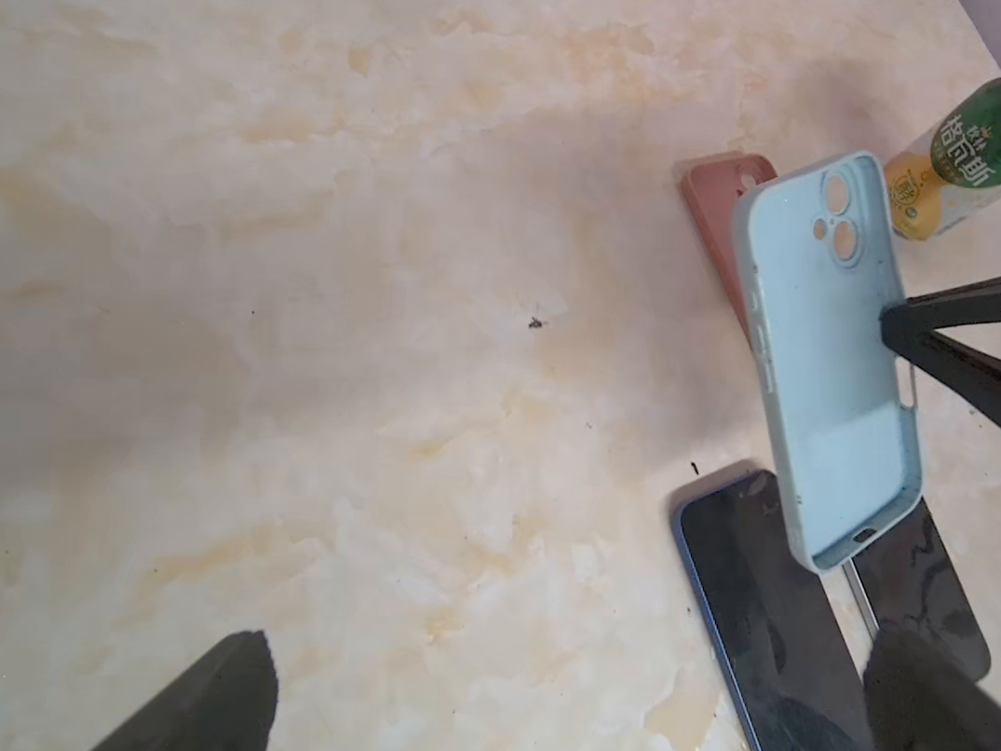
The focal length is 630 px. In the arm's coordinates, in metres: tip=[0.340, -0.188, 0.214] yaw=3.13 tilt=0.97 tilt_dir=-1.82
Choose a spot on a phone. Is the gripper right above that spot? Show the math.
Phone: pixel (764, 606)
Going straight down, the gripper lands at: (409, 658)
Error right in the image ≈ 0.177 m
Error up in the image ≈ 0.020 m
Image right, in the arm's axes = (cos(yaw), sin(yaw)) = (cos(3.13), sin(3.13)) = (-1.000, 0.012)
Image up, in the arm's axes = (-sin(yaw), cos(yaw)) = (-0.012, -1.000)
Move = error right · image right + error up · image up = 0.177 · (-1.000, 0.012) + 0.020 · (-0.012, -1.000) = (-0.177, -0.018) m
Goal = tip + move = (0.340, -0.188) + (-0.177, -0.018) = (0.163, -0.206) m
Length of the move = √((-0.177)² + (-0.018)²) = 0.178 m
Lined up (within 0.02 m)? 0.178 ≥ 0.02, so no
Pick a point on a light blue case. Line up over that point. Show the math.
Light blue case: pixel (839, 419)
Going straight down, the gripper lands at: (409, 658)
Error right in the image ≈ 0.152 m
Error up in the image ≈ 0.081 m
Image right, in the arm's axes = (cos(yaw), sin(yaw)) = (cos(3.13), sin(3.13)) = (-1.000, 0.012)
Image up, in the arm's axes = (-sin(yaw), cos(yaw)) = (-0.012, -1.000)
Move = error right · image right + error up · image up = 0.152 · (-1.000, 0.012) + 0.081 · (-0.012, -1.000) = (-0.153, -0.079) m
Goal = tip + move = (0.340, -0.188) + (-0.153, -0.079) = (0.187, -0.267) m
Length of the move = √((-0.153)² + (-0.079)²) = 0.172 m
Lined up before moving (within 0.02 m)? 0.172 ≥ 0.02, so no
